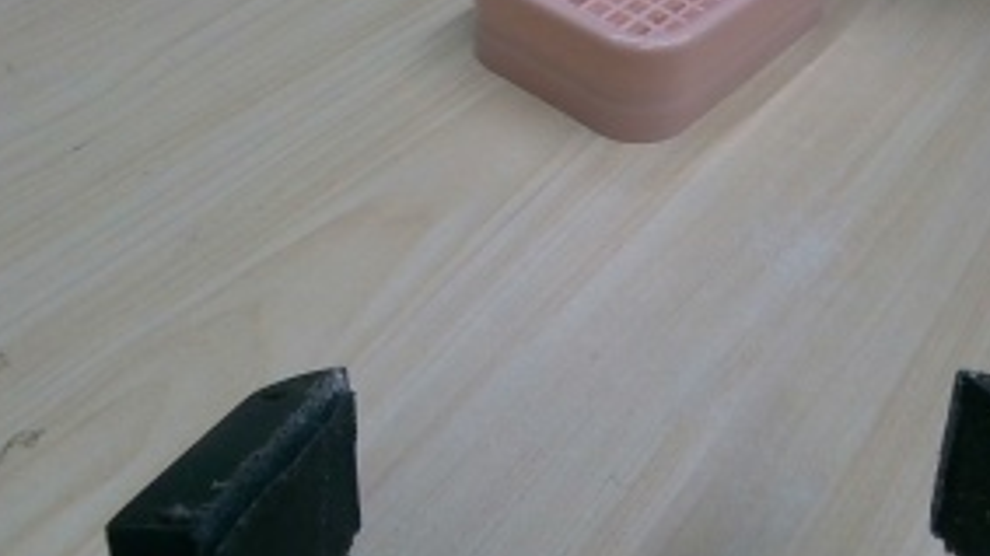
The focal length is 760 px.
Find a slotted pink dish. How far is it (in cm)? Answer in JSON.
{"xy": [610, 47], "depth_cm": 22.7}
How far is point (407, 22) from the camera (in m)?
0.28
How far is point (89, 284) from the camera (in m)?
0.21
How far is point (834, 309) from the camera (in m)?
0.22
